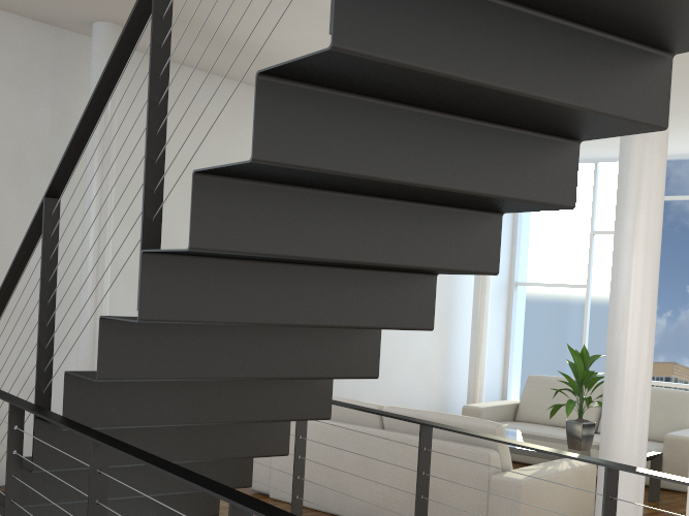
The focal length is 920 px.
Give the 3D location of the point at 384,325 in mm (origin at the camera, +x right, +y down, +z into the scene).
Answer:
(112, 190, 2559)

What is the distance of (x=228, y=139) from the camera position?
5.87 m

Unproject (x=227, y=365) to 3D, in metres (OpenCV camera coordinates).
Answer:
(-0.33, 0.30, 2.54)

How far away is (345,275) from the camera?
248 cm

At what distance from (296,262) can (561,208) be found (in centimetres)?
67

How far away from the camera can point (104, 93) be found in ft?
8.05

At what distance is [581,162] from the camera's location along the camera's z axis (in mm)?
8470

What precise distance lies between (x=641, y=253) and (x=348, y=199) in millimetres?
1207

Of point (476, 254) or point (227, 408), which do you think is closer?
point (476, 254)

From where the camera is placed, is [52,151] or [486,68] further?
[52,151]

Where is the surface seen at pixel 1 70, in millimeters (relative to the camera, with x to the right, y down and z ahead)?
(-1716, -935, 4616)

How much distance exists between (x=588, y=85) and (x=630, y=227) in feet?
3.72

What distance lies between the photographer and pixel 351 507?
171 inches

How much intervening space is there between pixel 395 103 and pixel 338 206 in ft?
1.05

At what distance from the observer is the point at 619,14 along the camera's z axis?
183 cm

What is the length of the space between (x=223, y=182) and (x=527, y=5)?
711 millimetres

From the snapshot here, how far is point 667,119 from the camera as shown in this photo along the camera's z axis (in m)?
2.09

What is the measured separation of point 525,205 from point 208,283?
80cm

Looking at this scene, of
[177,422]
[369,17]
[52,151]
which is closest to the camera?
[369,17]

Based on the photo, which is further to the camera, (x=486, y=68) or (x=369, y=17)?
(x=486, y=68)

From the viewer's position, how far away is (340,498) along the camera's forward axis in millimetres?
4396

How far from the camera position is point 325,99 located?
1.84 metres

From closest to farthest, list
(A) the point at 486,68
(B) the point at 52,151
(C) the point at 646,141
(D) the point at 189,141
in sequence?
1. (A) the point at 486,68
2. (C) the point at 646,141
3. (B) the point at 52,151
4. (D) the point at 189,141
